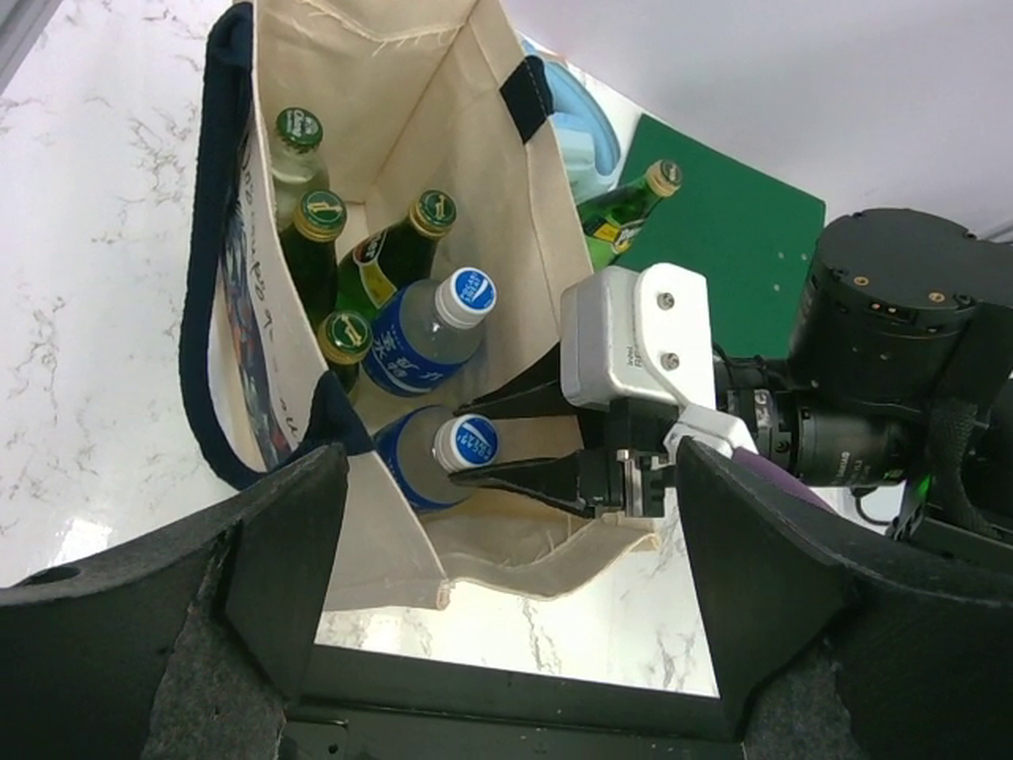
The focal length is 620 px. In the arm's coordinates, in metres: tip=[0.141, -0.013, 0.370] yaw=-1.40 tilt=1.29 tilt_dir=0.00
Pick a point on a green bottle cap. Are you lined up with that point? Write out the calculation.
Green bottle cap: pixel (296, 125)
Spot straight below the gripper: (266, 564)
Gap right in the picture ≈ -0.041 m, after correcting for the viewing angle (in raw pixels, the point is right of the landing spot)
Gap up in the picture ≈ 0.239 m
Picture right, in the arm's axes = (cos(yaw), sin(yaw)) = (cos(-1.40), sin(-1.40)) = (0.170, -0.985)
Picture up, in the arm's axes = (-sin(yaw), cos(yaw)) = (0.985, 0.170)
Move = gap right × picture right + gap up × picture up = -0.041 × (0.170, -0.985) + 0.239 × (0.985, 0.170) = (0.228, 0.081) m
New position = tip + move = (0.141, -0.013) + (0.228, 0.081) = (0.369, 0.068) m
Length of the move = √(0.228² + 0.081²) = 0.242 m
Lined up (within 0.02 m)? 0.242 ≥ 0.02, so no
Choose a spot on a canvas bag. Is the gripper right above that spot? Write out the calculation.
Canvas bag: pixel (428, 95)
Spot straight below the gripper: (266, 564)
Gap right in the picture ≈ 0.040 m
Gap up in the picture ≈ 0.302 m
Picture right, in the arm's axes = (cos(yaw), sin(yaw)) = (cos(-1.40), sin(-1.40)) = (0.170, -0.985)
Picture up, in the arm's axes = (-sin(yaw), cos(yaw)) = (0.985, 0.170)
Move = gap right × picture right + gap up × picture up = 0.040 × (0.170, -0.985) + 0.302 × (0.985, 0.170) = (0.304, 0.012) m
New position = tip + move = (0.141, -0.013) + (0.304, 0.012) = (0.445, -0.001) m
Length of the move = √(0.304² + 0.012²) = 0.304 m
Lined up (within 0.02 m)? 0.304 ≥ 0.02, so no
